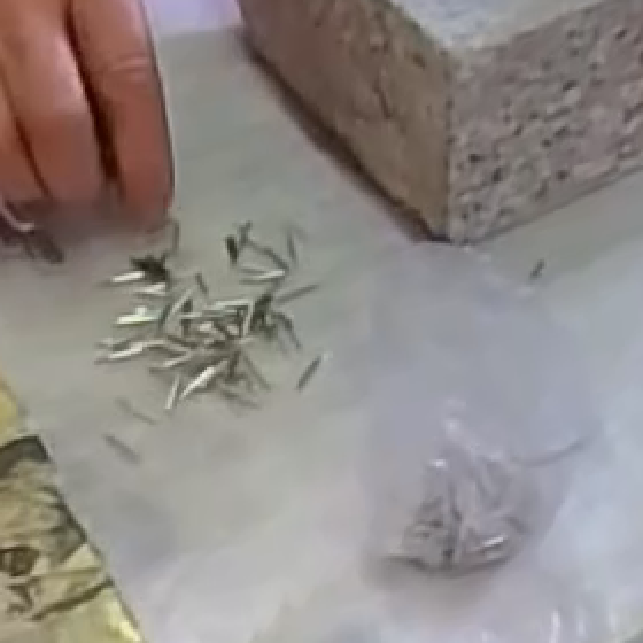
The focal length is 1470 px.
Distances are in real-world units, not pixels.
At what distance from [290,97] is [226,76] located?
27mm

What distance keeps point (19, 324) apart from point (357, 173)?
118 mm

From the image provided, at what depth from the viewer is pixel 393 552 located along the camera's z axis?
1.234ft

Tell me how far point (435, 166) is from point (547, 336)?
0.060 m

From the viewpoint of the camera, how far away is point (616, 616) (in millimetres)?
363

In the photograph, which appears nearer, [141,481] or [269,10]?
[141,481]

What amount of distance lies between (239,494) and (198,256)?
9.1 cm

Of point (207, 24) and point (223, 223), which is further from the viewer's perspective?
point (207, 24)

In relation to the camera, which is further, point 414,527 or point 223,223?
point 223,223

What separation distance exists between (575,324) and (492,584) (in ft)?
0.302

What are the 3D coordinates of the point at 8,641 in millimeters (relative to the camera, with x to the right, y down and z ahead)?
(-76, 78, 375)

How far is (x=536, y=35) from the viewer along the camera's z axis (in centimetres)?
40.7

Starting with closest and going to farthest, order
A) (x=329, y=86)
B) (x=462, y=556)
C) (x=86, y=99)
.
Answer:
(x=462, y=556) < (x=86, y=99) < (x=329, y=86)

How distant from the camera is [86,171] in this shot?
1.406ft

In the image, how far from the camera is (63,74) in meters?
0.415

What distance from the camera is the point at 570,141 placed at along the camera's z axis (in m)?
0.448

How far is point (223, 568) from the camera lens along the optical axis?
14.96 inches

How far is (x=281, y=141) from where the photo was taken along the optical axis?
49.2cm

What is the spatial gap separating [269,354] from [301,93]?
0.384ft

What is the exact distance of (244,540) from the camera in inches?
15.17

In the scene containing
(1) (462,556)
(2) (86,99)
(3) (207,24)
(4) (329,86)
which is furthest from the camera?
(3) (207,24)

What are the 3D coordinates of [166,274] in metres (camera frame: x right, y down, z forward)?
(-0.047, -0.015, 0.451)

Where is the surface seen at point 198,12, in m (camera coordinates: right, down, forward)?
(-0.045, -0.114, 0.540)
